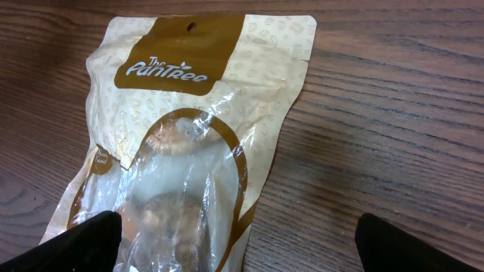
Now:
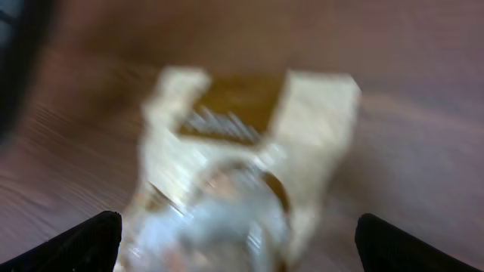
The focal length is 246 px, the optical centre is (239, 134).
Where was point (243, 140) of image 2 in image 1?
[188, 84]
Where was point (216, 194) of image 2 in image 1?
[163, 146]
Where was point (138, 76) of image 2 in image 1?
[76, 25]
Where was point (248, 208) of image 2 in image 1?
[199, 159]
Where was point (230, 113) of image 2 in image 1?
[176, 58]
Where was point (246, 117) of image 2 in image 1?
[194, 60]
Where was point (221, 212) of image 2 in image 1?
[170, 166]
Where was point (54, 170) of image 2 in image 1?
out of view
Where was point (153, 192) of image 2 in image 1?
[98, 151]
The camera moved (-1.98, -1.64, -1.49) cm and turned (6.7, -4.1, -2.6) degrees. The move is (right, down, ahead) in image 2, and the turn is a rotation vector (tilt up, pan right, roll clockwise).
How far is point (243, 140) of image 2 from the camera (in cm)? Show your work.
Same point in image 1: (188, 84)
Lens distortion: small
Corrected for the turn = (188, 84) rotated by (-6.7, 4.1, 2.6) degrees = (208, 112)
Disparity in x = 208 - 243 = -35 px
Pixels from centre = 208 - 239 = -31 px
Depth = (focal length * move right - pixels from centre * move ahead) / disparity = (246 * (-1.98) - (-31) * (-1.49)) / (-35) = (-487.08 - 46.19) / (-35) = -533.27 / (-35) = 15.2 cm
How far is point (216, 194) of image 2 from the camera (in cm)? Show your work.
Same point in image 1: (163, 146)
Lens distortion: small
Corrected for the turn = (163, 146) rotated by (-6.7, 4.1, 2.6) degrees = (180, 172)
Disparity in x = 180 - 216 = -36 px
Pixels from centre = 180 - 239 = -59 px
Depth = (focal length * move right - pixels from centre * move ahead) / disparity = (246 * (-1.98) - (-59) * (-1.49)) / (-36) = (-487.08 - 87.91) / (-36) = -574.99 / (-36) = 16.0 cm
